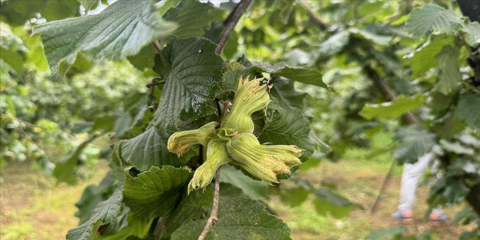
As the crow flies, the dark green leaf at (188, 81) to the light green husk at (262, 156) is 8 cm.
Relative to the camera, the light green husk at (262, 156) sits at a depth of 33 cm.
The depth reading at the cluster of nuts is 33 cm.
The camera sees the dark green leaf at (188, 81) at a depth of 37 cm.
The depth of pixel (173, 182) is 38 cm.
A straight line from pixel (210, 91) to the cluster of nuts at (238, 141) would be 4 cm long.
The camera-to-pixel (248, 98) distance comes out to 35 cm.
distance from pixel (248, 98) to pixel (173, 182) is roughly 9 cm
